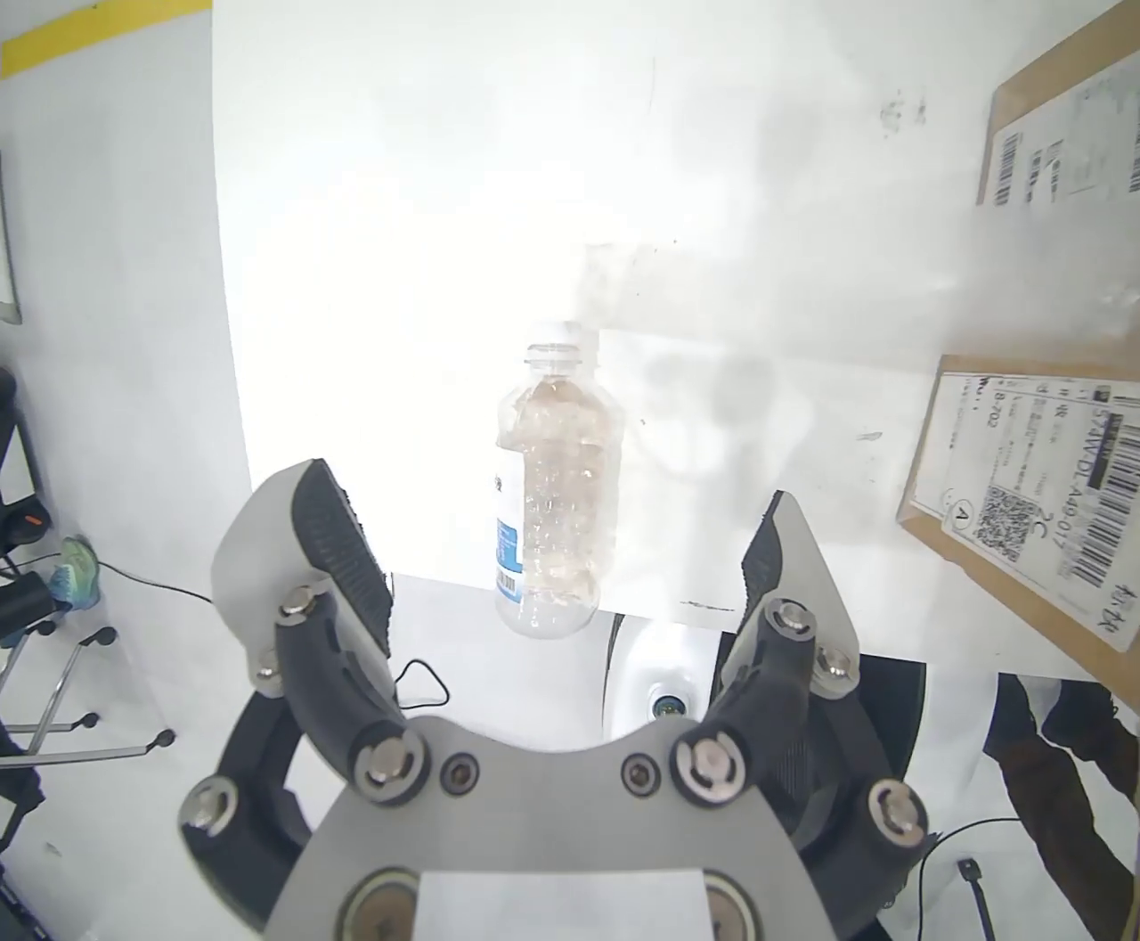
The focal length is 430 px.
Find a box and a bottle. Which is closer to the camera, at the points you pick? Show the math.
Box: pixel (1022, 485), depth ~ 16.2 cm
Bottle: pixel (556, 478), depth ~ 20.5 cm
Depths: 16.2 < 20.5
Answer: box
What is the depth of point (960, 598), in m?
0.26
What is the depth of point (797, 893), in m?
0.05
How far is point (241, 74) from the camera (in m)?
0.24
